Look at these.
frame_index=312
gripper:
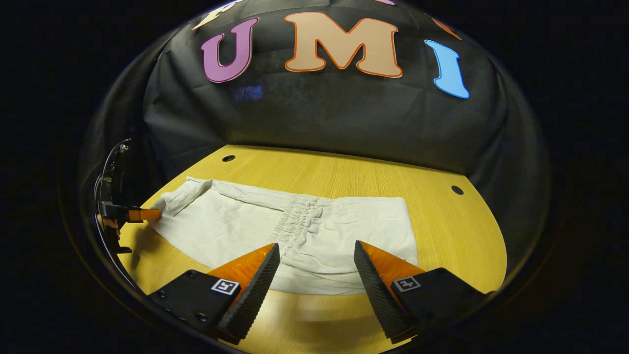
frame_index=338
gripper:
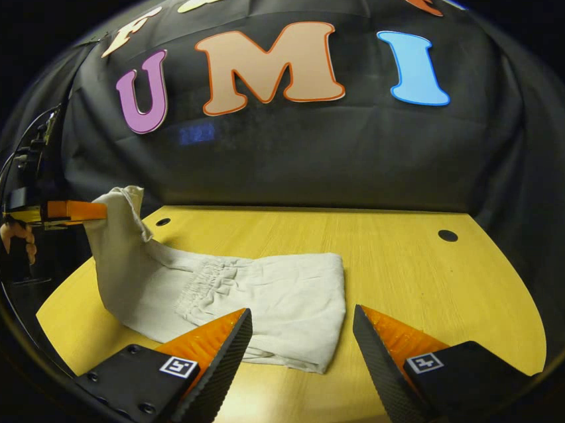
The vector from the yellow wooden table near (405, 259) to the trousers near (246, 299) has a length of 325 mm.
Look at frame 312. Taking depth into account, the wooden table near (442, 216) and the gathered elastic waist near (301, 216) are 368 mm apart.
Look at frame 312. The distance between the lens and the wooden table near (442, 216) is 308 mm.
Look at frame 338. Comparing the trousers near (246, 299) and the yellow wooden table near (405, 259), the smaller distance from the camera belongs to the trousers.
